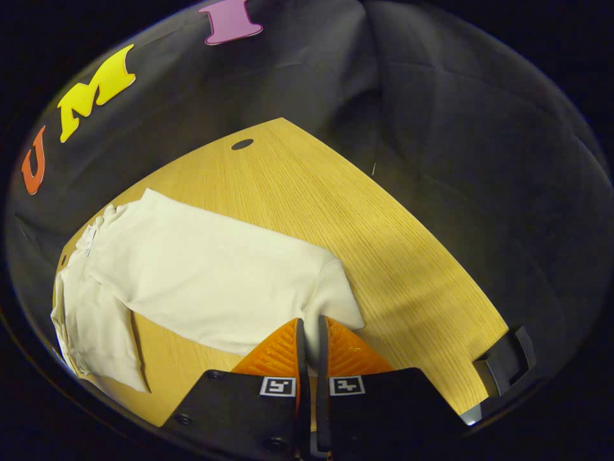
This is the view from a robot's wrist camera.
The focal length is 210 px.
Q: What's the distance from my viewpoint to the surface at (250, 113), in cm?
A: About 50.3 cm.
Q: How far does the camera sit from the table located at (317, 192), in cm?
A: Looks like 24.4 cm.
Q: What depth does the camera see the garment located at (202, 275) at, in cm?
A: That's 18.8 cm.
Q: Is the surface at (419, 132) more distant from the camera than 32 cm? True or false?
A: True
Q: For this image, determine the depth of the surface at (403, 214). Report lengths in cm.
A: I'd estimate 19.5 cm.
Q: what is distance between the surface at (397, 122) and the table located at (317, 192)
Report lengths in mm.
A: Around 451 mm.
